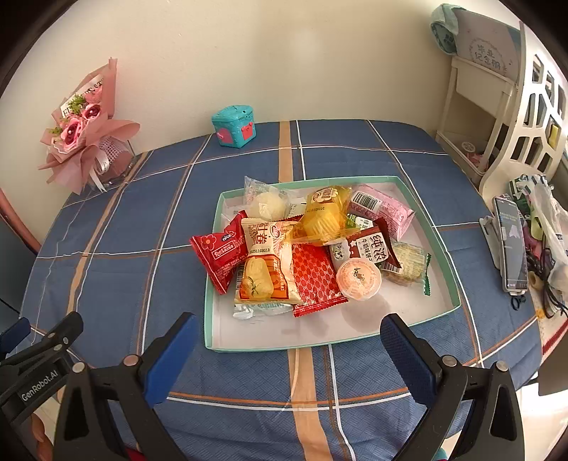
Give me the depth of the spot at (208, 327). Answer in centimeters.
It's about 21.4 centimeters away.
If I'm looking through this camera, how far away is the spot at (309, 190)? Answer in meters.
0.335 meters.
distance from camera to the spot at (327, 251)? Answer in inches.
10.0 inches, roughly.
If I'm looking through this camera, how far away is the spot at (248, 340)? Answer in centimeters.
I'd estimate 22.5 centimeters.
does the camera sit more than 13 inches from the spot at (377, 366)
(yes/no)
no
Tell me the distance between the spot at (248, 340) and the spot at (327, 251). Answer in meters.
I get 0.138 meters.
